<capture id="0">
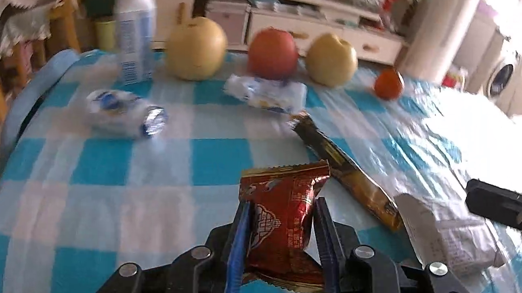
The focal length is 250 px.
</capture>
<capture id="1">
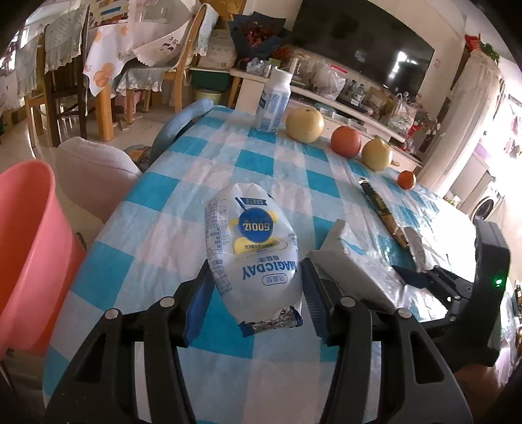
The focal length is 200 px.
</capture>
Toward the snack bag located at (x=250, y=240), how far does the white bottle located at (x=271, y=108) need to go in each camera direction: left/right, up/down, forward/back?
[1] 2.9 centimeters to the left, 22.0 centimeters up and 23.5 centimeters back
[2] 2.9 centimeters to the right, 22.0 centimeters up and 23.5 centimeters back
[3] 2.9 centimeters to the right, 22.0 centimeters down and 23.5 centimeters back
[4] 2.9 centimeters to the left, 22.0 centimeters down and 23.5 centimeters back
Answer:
[4] 2.9 centimeters to the left, 22.0 centimeters down and 23.5 centimeters back
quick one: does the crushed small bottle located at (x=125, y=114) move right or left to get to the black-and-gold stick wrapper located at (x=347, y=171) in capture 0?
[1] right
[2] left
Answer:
[1] right
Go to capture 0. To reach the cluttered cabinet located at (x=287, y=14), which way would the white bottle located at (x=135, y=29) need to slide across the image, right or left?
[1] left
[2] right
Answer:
[2] right
